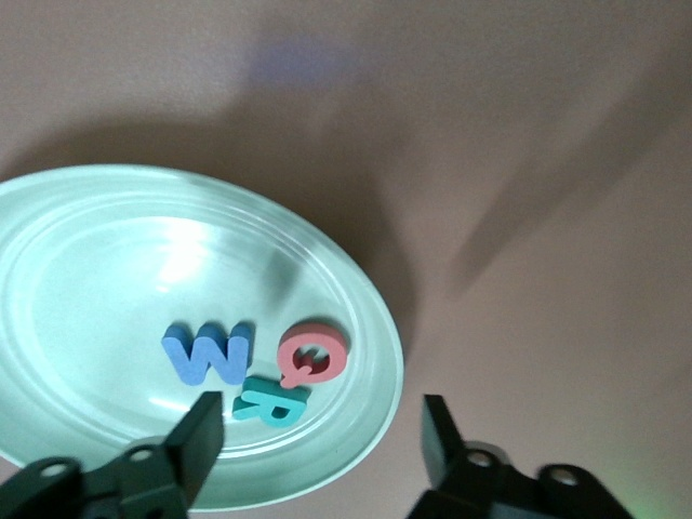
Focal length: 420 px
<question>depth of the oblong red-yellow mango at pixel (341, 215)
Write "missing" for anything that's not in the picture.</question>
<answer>missing</answer>
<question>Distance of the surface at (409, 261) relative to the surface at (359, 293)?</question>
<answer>27 millimeters</answer>
